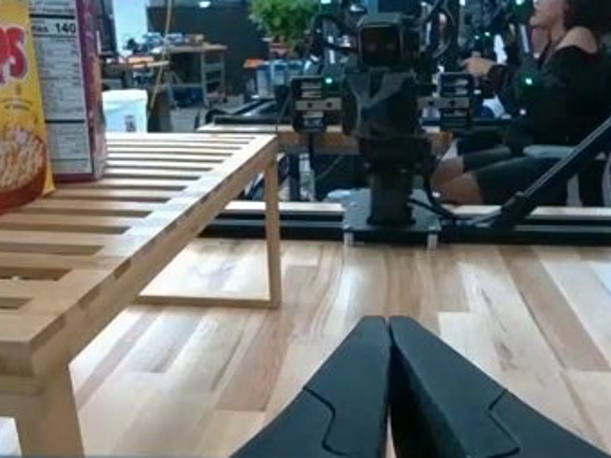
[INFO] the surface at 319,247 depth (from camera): 30in.
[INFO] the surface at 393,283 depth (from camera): 25in.
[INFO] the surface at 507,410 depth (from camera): 3in.
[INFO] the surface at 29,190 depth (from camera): 13in.
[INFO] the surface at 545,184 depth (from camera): 28in.
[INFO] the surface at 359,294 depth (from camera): 24in.
